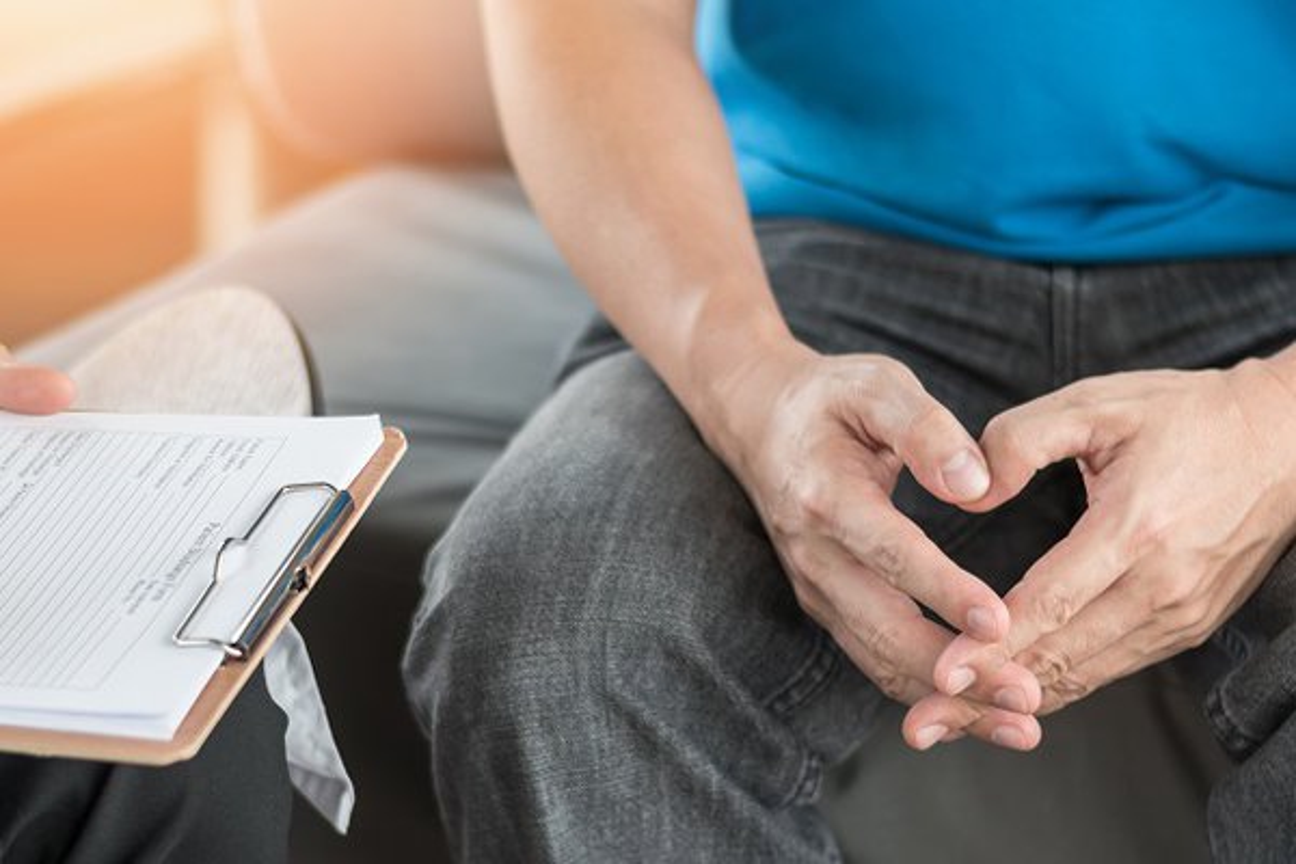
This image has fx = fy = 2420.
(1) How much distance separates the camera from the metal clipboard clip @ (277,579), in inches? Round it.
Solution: 47 in
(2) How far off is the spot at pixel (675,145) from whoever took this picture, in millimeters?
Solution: 1558 mm
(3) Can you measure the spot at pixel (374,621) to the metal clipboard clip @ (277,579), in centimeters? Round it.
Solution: 47 cm
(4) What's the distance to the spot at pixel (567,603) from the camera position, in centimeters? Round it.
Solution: 138 cm
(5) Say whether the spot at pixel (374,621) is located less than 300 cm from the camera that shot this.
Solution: yes
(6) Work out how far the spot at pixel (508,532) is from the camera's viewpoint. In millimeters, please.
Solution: 1415 mm
